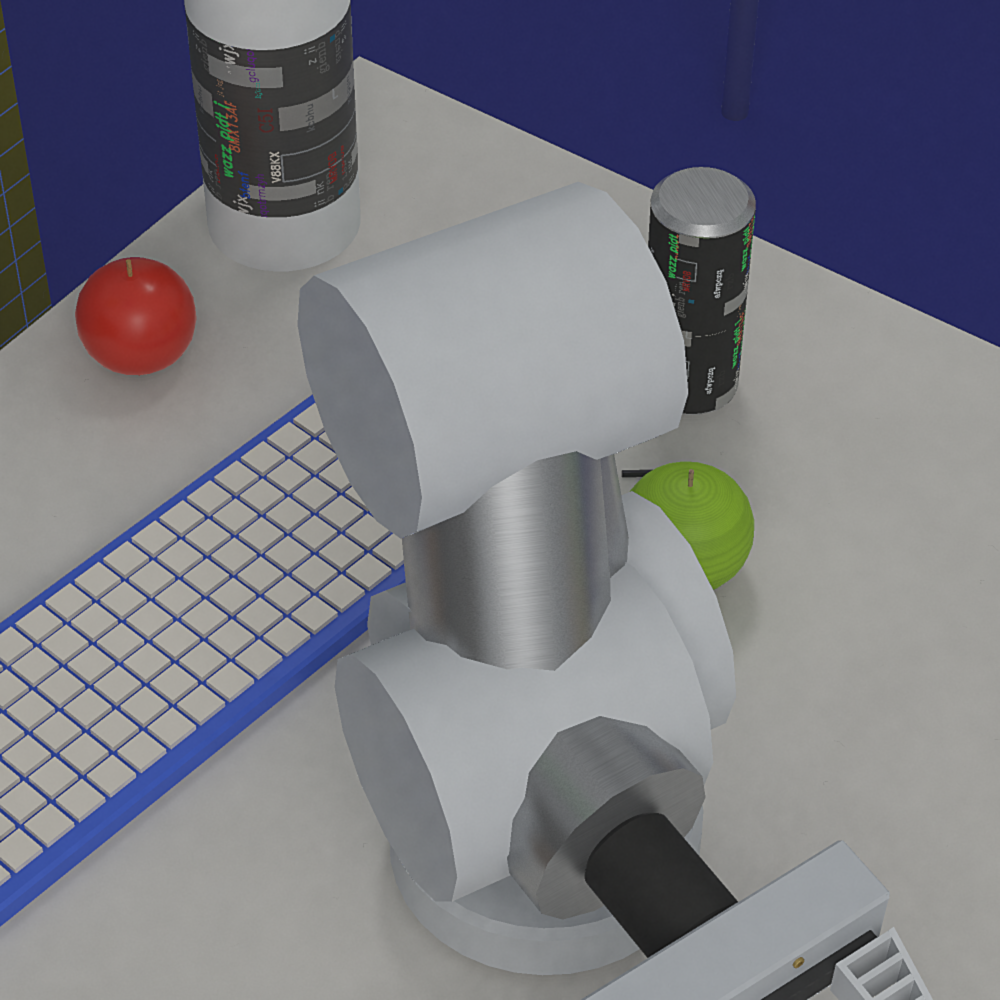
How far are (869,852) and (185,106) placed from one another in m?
1.67

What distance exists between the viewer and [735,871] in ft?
3.91

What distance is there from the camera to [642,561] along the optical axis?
106.8 centimetres

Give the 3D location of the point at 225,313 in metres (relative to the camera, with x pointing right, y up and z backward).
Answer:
(-0.153, 0.104, -1.445)

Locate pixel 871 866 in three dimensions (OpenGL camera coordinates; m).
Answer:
(0.171, -0.168, -1.194)

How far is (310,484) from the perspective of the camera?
1333 millimetres

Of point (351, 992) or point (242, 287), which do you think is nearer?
point (351, 992)

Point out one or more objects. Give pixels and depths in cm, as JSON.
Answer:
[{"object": "keyboard", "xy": [177, 643], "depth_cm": 126.1}]

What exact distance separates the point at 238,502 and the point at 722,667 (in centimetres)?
34.3

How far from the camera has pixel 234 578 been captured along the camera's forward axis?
129.4 cm

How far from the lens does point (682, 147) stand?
2.64 m

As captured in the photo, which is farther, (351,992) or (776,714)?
(776,714)

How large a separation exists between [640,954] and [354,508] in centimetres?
29.0

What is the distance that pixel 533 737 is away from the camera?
1.01 metres

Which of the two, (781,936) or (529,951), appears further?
(529,951)

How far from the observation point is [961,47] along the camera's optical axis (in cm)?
275.7

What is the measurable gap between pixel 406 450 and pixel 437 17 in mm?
1878

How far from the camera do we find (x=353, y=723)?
42.42 inches
